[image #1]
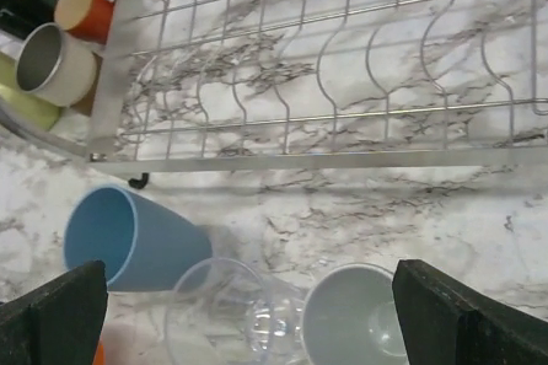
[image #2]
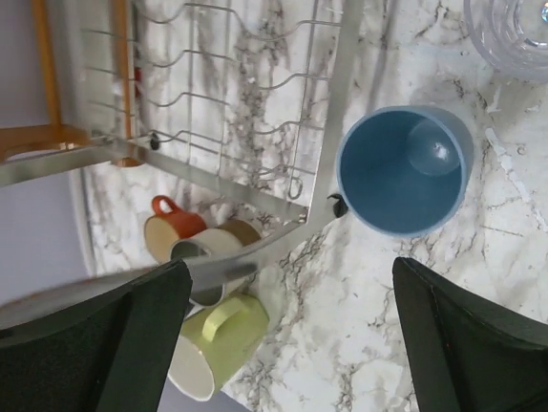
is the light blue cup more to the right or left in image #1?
Left.
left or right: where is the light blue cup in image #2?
Right.
